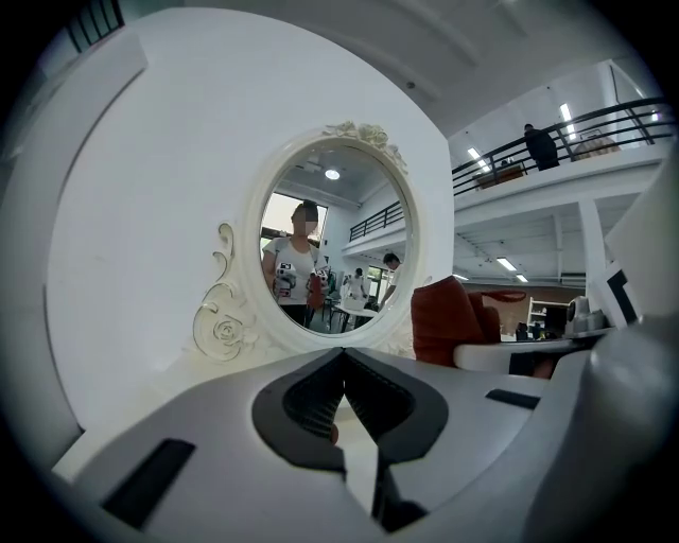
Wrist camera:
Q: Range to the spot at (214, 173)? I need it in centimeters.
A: 27.7 centimeters
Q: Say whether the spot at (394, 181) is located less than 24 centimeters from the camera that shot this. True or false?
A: false
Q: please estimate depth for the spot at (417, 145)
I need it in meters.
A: 0.542 meters
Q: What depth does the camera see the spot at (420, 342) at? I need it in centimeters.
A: 15.0 centimeters
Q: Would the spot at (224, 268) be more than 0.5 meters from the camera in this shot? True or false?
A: false
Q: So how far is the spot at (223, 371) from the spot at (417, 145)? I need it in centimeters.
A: 99.2 centimeters
